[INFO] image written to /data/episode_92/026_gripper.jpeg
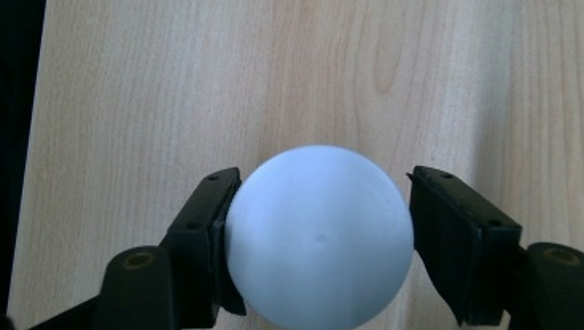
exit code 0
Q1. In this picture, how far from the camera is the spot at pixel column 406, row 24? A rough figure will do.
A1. 129 mm

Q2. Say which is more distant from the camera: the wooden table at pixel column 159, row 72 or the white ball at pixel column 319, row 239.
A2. the wooden table

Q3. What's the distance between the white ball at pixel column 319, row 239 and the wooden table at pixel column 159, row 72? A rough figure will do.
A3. 93 mm

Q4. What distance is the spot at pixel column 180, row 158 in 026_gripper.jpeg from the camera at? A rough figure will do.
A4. 126 mm

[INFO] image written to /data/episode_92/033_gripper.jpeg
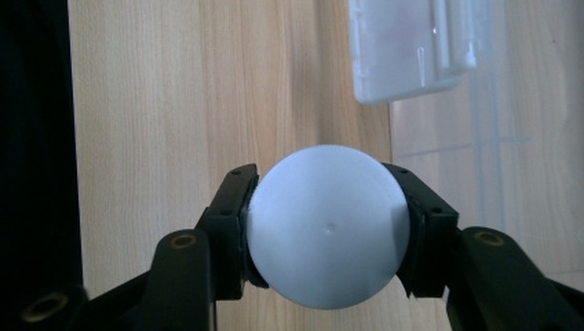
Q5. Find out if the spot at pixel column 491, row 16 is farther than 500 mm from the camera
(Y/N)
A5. N

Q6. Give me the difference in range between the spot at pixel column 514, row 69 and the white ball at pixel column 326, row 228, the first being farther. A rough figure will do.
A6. 147 mm

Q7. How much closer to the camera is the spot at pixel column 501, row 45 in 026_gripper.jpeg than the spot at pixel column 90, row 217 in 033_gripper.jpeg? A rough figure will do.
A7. 61 mm

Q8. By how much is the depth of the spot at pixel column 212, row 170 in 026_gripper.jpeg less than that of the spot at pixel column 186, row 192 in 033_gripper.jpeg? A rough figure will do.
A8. 71 mm

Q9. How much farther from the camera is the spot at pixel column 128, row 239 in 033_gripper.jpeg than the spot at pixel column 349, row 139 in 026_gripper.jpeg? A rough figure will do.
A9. 66 mm

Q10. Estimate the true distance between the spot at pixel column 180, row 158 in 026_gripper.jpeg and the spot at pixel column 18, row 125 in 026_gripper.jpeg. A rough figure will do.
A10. 95 mm

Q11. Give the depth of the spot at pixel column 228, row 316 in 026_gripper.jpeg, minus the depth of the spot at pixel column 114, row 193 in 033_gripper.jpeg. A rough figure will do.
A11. -68 mm

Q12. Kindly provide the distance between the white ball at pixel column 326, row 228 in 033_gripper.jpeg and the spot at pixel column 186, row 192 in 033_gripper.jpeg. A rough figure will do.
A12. 144 mm

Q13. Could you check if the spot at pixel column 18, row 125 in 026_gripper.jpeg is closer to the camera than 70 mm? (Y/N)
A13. N

